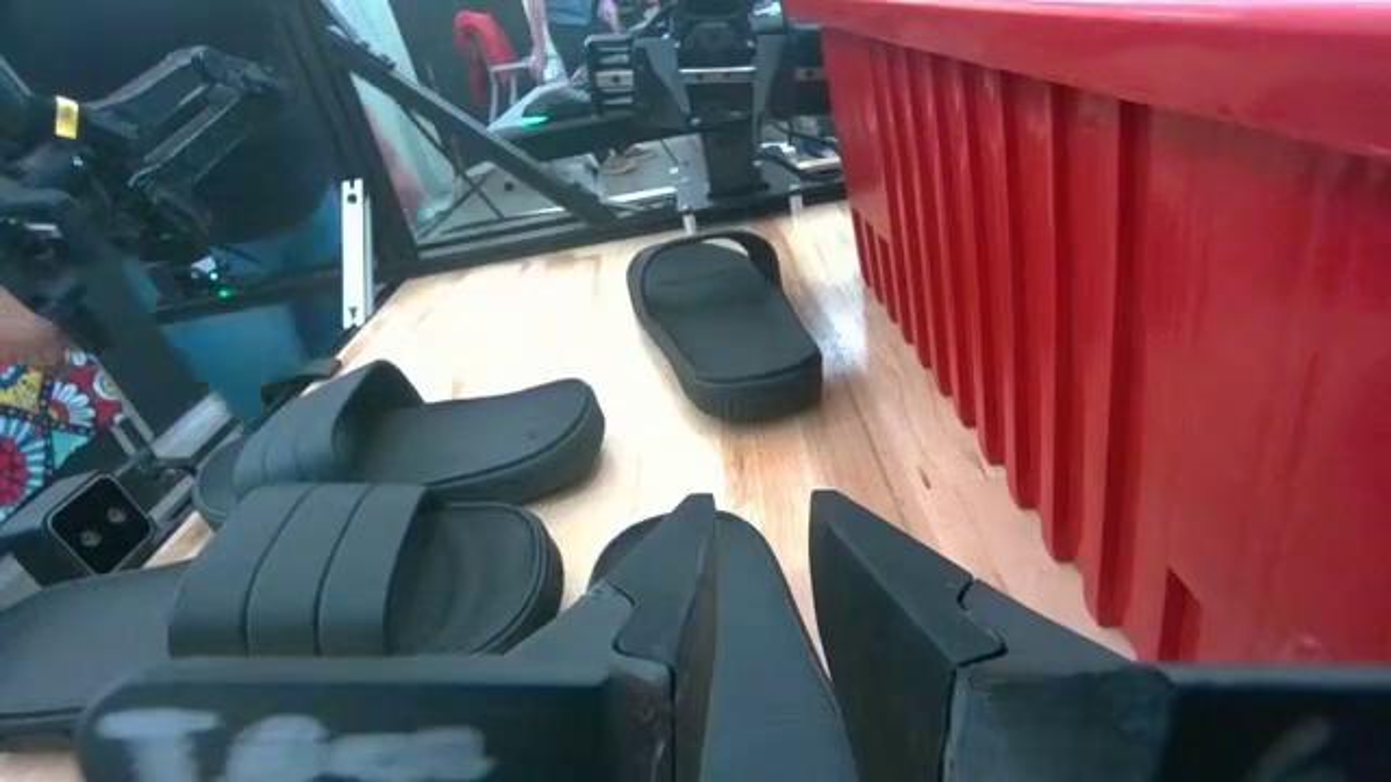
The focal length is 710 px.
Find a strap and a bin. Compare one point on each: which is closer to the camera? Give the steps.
Strap: at (296, 452), depth ~ 35.0 cm
Bin: at (1118, 172), depth ~ 15.1 cm
Compare the depths: 15.1 < 35.0
Closer: bin
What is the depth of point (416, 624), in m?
0.268
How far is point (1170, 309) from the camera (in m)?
0.150
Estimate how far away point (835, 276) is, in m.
0.548
